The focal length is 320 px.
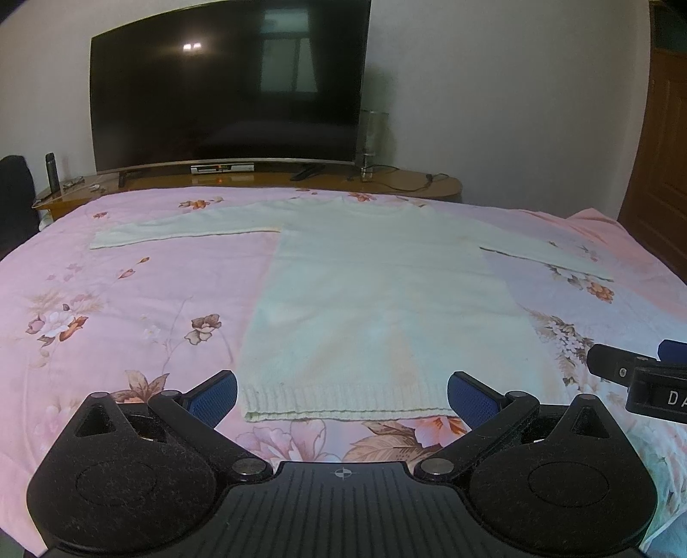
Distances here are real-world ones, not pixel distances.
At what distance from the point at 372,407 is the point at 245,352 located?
150mm

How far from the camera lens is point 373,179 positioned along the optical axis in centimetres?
121.0

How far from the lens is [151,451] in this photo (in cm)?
5.8

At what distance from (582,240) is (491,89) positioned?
2.928ft

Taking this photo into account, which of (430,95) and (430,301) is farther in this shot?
(430,95)

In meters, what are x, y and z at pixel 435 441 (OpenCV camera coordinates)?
(0.086, 0.135, 0.271)

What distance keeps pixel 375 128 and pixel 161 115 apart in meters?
0.891

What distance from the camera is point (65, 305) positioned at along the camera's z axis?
1.113ft

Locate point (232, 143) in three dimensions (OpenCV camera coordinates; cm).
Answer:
(-42.8, -59.8, 110.2)

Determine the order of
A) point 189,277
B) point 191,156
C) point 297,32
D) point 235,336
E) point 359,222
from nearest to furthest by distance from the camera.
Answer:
point 235,336
point 189,277
point 359,222
point 297,32
point 191,156

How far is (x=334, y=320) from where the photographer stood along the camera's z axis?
0.406m

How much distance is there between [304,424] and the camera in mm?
279

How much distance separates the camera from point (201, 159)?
112.9cm

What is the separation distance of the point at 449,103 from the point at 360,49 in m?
0.528

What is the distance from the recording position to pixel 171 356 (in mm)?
316

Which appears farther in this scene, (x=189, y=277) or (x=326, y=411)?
(x=189, y=277)

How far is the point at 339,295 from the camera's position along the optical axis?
0.451 metres

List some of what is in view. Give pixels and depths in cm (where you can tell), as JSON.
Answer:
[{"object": "wooden sideboard", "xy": [412, 183], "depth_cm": 123.1}, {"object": "dark flask", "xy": [52, 172]}, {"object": "large curved television", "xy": [228, 86], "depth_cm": 96.1}, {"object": "pink flowered bedspread", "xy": [107, 309], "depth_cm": 35.4}, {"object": "pale cream knitted sweater", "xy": [369, 292], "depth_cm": 46.4}]
